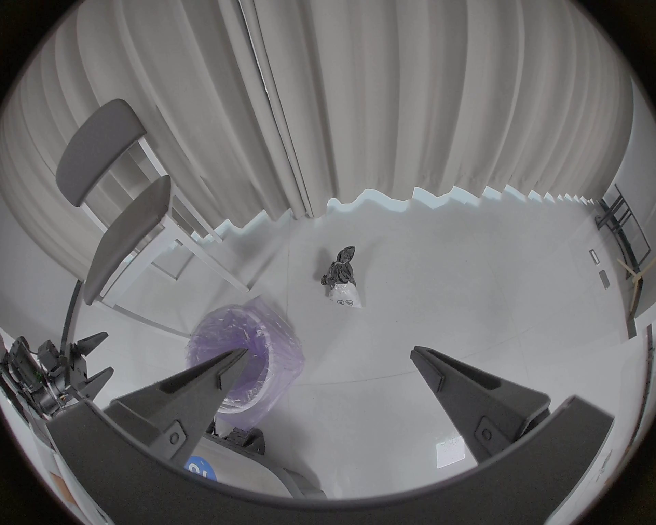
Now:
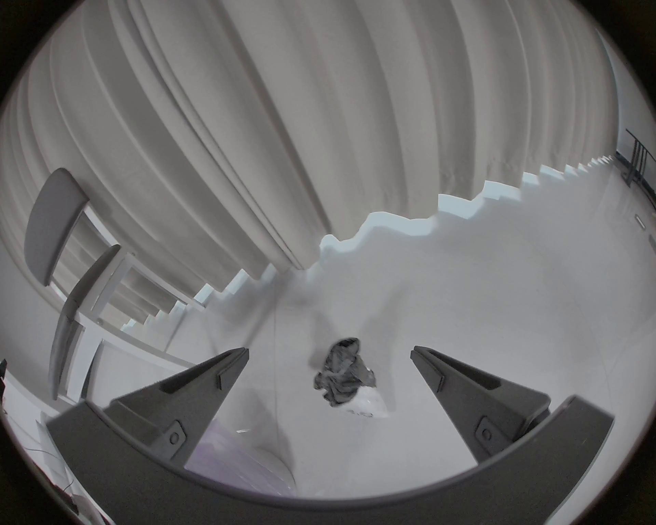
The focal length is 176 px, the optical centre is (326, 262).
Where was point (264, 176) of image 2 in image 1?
[308, 151]
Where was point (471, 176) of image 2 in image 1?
[440, 179]
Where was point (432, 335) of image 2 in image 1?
[391, 268]
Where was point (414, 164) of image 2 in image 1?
[402, 165]
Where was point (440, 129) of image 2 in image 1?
[426, 145]
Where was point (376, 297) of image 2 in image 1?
[361, 242]
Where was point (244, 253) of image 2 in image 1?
[272, 199]
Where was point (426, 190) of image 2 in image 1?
[406, 182]
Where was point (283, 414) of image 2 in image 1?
[292, 308]
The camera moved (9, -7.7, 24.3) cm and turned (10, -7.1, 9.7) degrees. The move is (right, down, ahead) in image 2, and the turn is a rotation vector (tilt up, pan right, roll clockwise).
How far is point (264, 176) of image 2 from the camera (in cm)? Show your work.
Same point in image 1: (308, 151)
Lens distortion: too large to triangulate
Estimated depth: about 34.6 cm
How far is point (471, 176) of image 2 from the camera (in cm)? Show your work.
Same point in image 1: (440, 179)
Lens distortion: too large to triangulate
Estimated depth: about 39.4 cm
